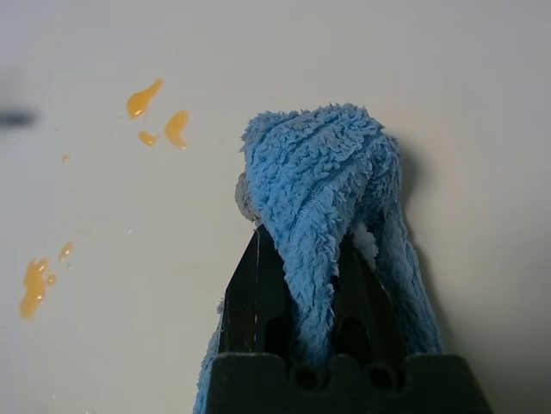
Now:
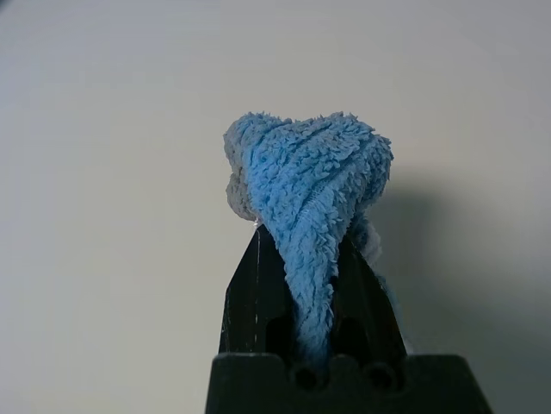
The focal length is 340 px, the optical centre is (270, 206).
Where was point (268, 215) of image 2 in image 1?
moved
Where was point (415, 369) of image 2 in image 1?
on the gripper
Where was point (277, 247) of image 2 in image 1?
on the gripper
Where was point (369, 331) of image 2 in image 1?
on the gripper
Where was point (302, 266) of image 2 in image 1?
moved
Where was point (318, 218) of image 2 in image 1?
moved
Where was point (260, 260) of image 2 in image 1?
on the gripper
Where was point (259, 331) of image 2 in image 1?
on the gripper
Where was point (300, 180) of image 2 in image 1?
moved
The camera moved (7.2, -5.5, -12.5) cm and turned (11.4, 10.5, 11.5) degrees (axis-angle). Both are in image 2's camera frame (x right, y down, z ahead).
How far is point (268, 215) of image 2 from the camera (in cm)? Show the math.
Same point in image 1: it moved, so can't triangulate
Depth: about 9.8 cm
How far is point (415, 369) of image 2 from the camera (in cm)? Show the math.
Same point in image 1: it moves with the camera, so can't triangulate
Depth: about 6.2 cm
